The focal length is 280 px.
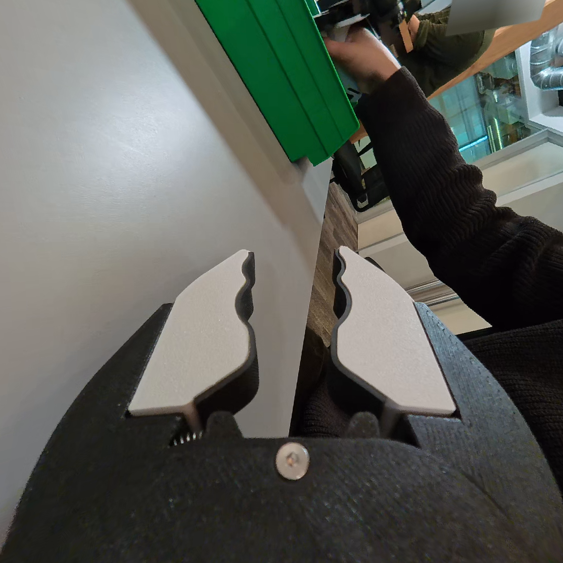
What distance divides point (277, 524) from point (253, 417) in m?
0.138

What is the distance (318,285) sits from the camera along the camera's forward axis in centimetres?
215.2

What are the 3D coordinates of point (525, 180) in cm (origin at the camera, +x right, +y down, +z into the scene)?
(258.9, -108.5, 275.4)

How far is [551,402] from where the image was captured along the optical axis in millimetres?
219

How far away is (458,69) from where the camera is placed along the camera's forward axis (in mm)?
1516

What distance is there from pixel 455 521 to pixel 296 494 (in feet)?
0.081

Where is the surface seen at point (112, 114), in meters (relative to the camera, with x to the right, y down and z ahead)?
(-0.095, -0.094, 0.158)

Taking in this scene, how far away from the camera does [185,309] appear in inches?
3.64

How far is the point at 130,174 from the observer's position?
15.5cm

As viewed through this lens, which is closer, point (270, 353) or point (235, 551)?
point (235, 551)

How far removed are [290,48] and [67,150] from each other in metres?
0.277

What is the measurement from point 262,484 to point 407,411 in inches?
1.35

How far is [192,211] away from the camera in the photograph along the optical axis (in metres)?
0.187

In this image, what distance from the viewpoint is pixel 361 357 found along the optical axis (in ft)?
0.239

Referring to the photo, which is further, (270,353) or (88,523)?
(270,353)

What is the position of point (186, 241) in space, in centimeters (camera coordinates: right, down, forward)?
(-5.8, -2.5, 17.4)

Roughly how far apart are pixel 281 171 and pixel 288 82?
10.1 cm

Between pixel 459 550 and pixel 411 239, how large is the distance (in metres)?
0.486

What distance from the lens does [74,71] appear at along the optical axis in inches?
5.78

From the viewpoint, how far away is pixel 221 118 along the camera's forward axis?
259 millimetres
